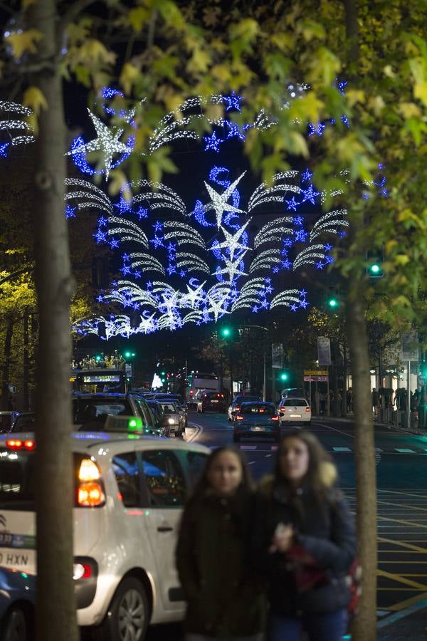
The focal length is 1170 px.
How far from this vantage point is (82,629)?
9148mm

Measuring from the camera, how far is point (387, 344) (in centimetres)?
6731

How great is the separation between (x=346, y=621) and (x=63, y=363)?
6.19 ft

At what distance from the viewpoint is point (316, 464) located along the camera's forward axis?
550cm

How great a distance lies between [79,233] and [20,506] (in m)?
36.3

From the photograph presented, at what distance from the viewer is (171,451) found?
962 cm

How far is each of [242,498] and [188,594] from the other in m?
0.51

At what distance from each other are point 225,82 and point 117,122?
60 cm

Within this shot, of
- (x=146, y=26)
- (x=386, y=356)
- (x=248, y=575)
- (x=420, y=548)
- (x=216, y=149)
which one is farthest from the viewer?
(x=386, y=356)

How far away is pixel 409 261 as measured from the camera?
7914 millimetres

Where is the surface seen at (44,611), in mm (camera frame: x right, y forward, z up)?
(-833, 5750, -1433)

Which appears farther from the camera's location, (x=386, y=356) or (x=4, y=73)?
(x=386, y=356)

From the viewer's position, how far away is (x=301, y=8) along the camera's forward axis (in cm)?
816

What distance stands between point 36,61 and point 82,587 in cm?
412

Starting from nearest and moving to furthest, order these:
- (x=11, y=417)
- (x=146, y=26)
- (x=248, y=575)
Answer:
(x=248, y=575) → (x=146, y=26) → (x=11, y=417)

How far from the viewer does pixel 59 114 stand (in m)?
5.98

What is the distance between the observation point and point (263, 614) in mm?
5512

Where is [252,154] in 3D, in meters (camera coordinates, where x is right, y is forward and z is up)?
(0.19, 5.77, 0.82)

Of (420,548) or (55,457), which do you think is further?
(420,548)

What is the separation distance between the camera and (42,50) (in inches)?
231

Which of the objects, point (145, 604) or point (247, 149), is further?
point (145, 604)

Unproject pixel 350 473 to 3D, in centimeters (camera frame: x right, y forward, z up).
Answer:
(333, 2834, -371)

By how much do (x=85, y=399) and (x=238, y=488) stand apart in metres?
14.4
